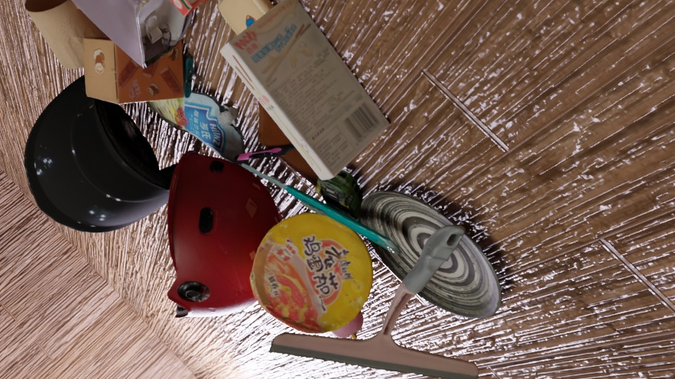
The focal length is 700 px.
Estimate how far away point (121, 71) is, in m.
0.851
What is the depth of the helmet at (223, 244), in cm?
93.1
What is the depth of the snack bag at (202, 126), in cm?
95.7
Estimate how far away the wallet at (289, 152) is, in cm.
79.1
